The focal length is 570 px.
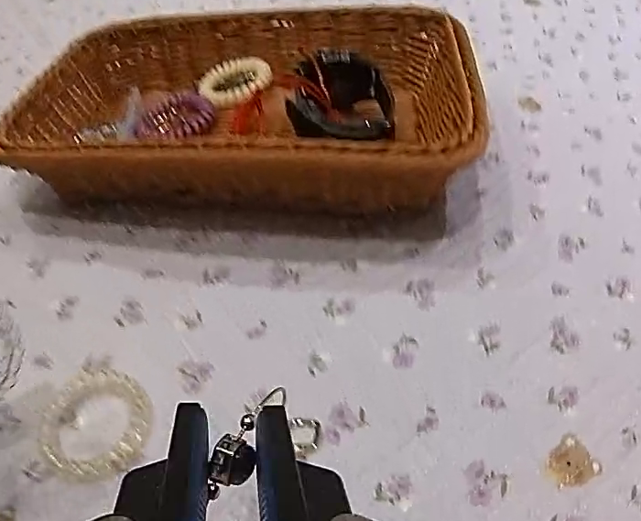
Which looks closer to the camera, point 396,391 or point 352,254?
point 396,391

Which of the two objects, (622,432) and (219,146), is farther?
(219,146)

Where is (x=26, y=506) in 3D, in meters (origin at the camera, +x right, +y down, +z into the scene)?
(-0.116, 0.101, 0.189)

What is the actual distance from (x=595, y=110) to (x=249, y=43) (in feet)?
0.889

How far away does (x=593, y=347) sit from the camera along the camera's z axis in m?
0.236

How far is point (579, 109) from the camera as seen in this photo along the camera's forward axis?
1.276 ft

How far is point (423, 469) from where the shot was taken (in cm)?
20.3

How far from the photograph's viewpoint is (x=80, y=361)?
0.805 feet

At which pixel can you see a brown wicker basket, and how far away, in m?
(233, 189), 0.302 m

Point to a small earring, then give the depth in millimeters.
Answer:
(308, 432), 219 millimeters

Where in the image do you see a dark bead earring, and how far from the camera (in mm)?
[228,460], 115 mm

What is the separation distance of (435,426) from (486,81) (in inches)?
11.82

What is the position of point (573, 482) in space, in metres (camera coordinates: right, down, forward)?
(0.101, 0.083, 0.191)

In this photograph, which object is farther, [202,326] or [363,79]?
[363,79]

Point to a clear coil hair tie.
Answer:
[94,422]

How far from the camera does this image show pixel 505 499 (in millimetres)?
190

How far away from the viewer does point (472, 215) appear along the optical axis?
30.7 cm

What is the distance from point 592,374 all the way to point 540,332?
3.2cm

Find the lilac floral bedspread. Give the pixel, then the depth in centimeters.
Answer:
(600, 309), 25.2 centimeters

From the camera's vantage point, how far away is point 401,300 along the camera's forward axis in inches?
10.54

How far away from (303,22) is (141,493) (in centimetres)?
37.2

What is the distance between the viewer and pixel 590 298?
0.257 metres
